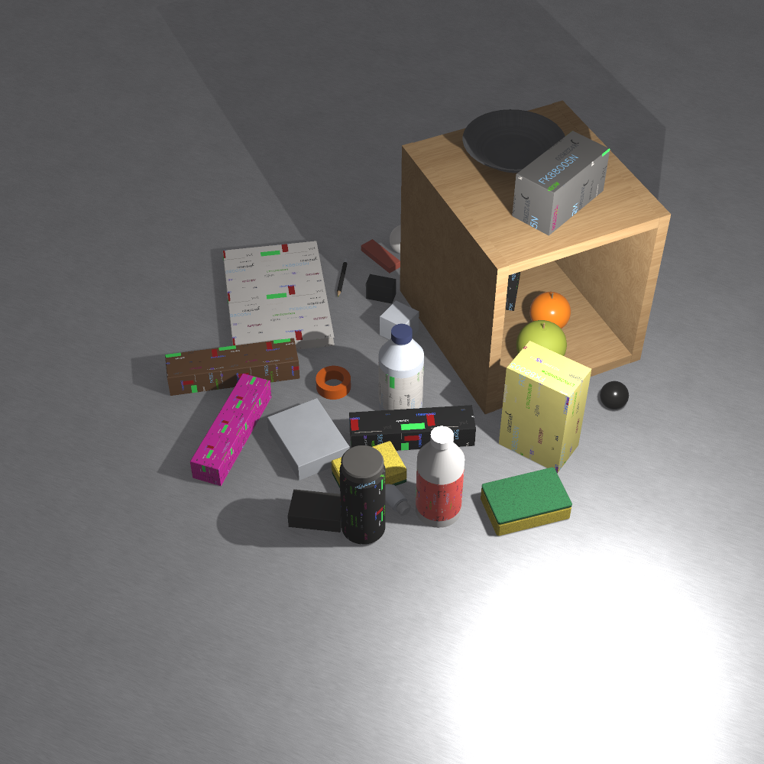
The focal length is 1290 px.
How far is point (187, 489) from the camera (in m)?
1.82
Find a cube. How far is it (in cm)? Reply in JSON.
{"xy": [398, 316], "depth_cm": 199.8}
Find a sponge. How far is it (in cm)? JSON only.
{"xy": [526, 501], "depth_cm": 176.6}
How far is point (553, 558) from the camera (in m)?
1.74
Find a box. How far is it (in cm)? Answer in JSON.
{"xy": [307, 438], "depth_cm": 184.6}
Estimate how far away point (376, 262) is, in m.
2.15
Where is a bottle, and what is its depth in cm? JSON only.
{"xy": [400, 370], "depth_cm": 183.0}
